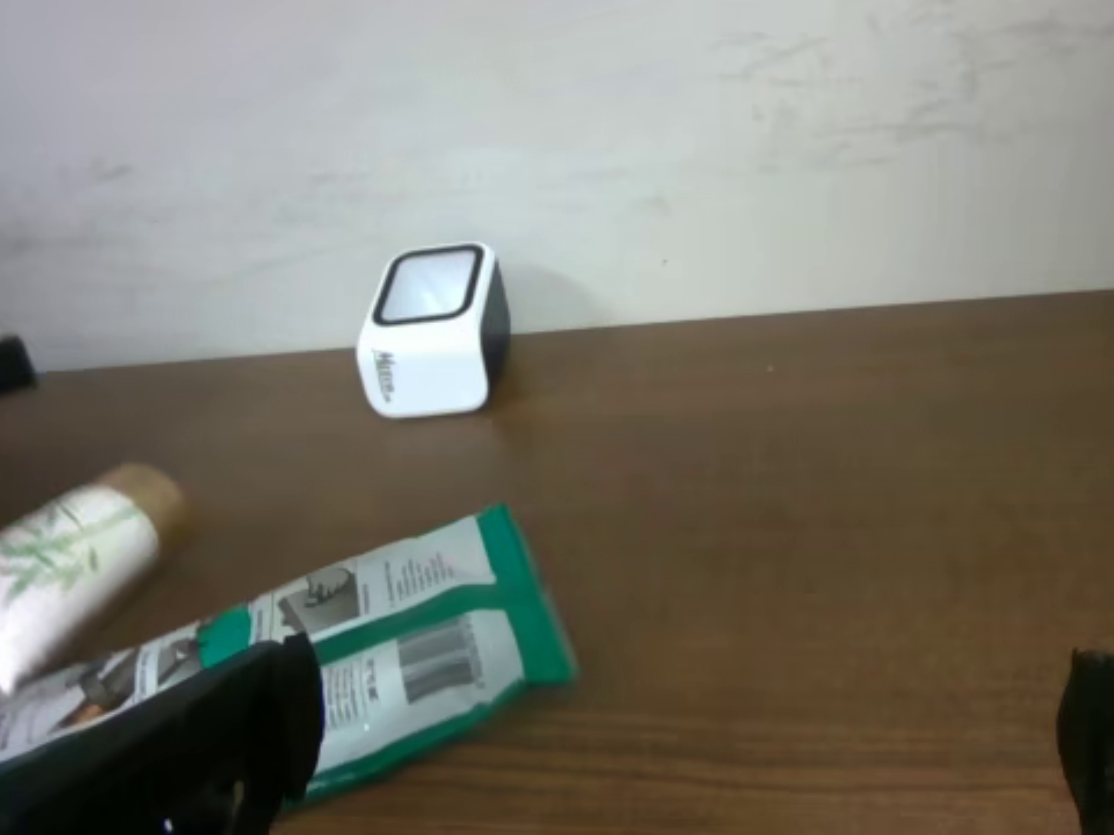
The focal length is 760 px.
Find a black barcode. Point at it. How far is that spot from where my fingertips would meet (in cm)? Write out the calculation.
Where the fingertips would meet: pixel (669, 691), depth ≈ 9.5 cm
Black barcode: pixel (437, 652), depth ≈ 31.5 cm
Forward = object depth - fingertip depth = 31.5 - 9.5 = 22.0 cm
Right of the fingertips ≈ -9.8 cm
Down from the fingertips ≈ 6.5 cm
Total distance = sqrt(forward^2 + right^2 + down^2) = sqrt(22.0^2 + (-9.8)^2 + 6.5^2) = 24.9 cm
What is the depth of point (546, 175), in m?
0.581
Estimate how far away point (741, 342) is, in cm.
57.7
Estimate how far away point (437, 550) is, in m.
0.376
